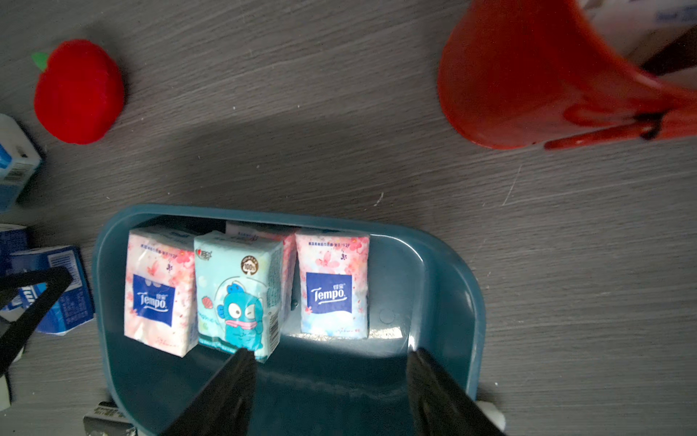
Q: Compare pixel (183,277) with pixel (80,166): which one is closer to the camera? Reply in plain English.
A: It looks like pixel (183,277) is nearer.
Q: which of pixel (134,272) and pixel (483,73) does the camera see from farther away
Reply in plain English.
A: Pixel (134,272) is more distant.
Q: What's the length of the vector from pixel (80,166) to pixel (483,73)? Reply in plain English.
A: ~33.7 cm
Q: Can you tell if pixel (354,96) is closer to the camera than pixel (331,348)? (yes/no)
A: Yes.
